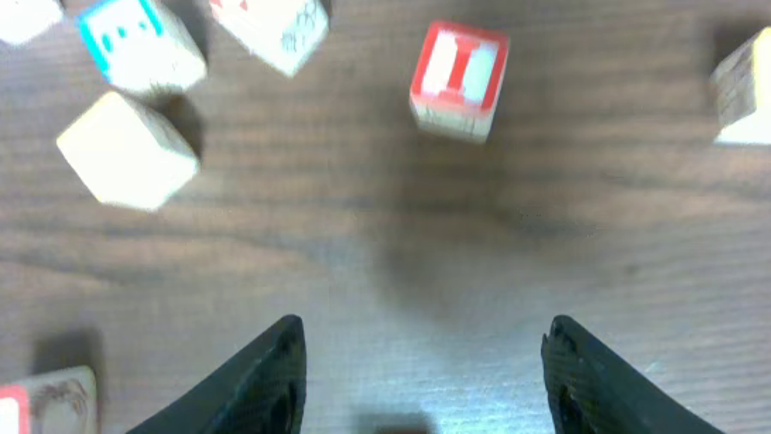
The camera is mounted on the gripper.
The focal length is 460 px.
Operator: Going 8 inches along the direction the fingers point: short of the red block seen at x=267, y=7 still? Yes or no?
Robot: no
Operator: How far ahead of the fingertips is the plain cream block seen at x=126, y=149, measured along the gripper's pointing direction, in inches?
Robot: I'd say 3.5 inches.
Operator: up or down, tool frame, gripper line to the blue block seen at x=137, y=31, how far
Use inches.
Robot: About 1.8 inches up.
Operator: Looking at the gripper, is the blue block seen at x=137, y=31 off to its left or its right?
Robot: Left, as far as I can tell.
Operator: From the wrist camera, does the plain cream block seen at x=126, y=149 show up left or right of the gripper?
Robot: Easy: left.
Operator: what correction lines the end effector up with the red block seen at x=267, y=7? horizontal and vertical
Use inches.
Robot: Approximately 2.3 inches to the left and 2.1 inches up.
